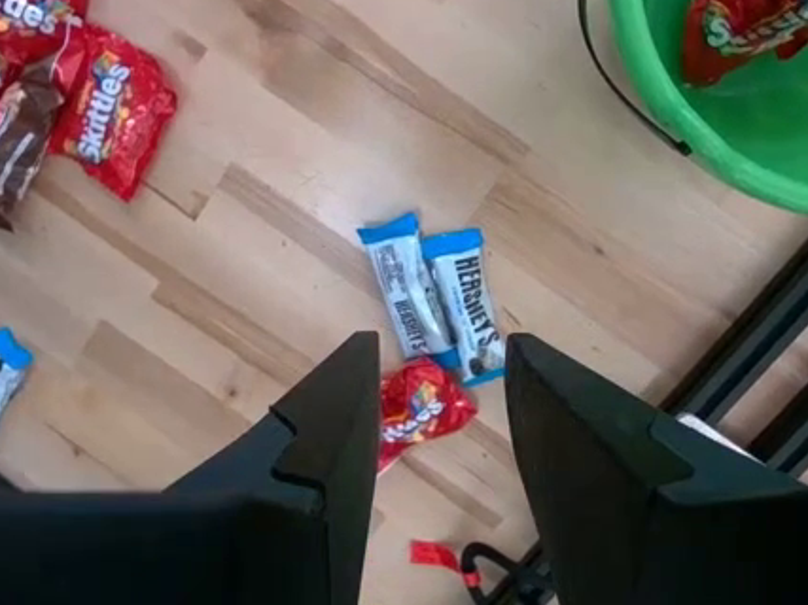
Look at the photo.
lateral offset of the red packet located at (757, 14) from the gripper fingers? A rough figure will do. About 16 centimeters to the right, I think.
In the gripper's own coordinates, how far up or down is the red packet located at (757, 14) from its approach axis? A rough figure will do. Shift 6 centimeters up.
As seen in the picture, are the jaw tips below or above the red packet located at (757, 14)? In the picture, the jaw tips are below the red packet located at (757, 14).
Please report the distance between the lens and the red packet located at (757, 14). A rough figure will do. 29 centimeters or so.
